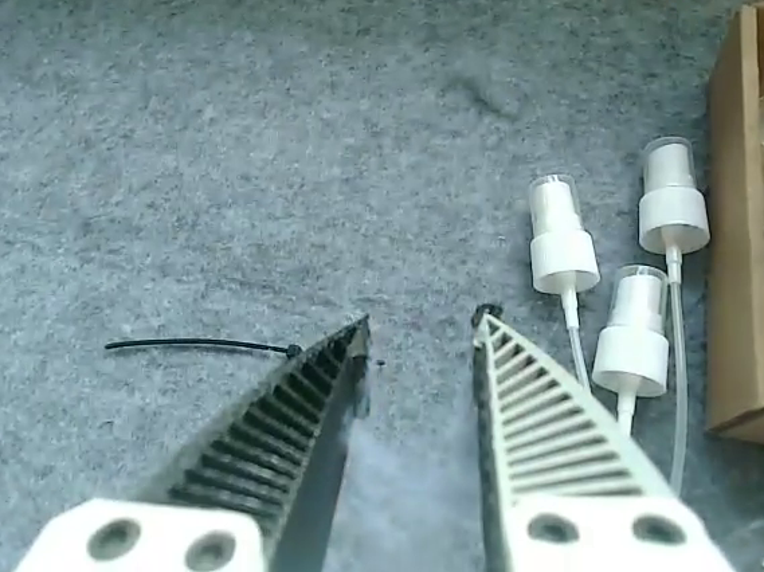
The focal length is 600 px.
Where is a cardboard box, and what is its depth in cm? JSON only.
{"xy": [760, 394], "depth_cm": 16.5}
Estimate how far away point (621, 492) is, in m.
0.08
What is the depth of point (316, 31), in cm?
29.7
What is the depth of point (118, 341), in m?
0.24
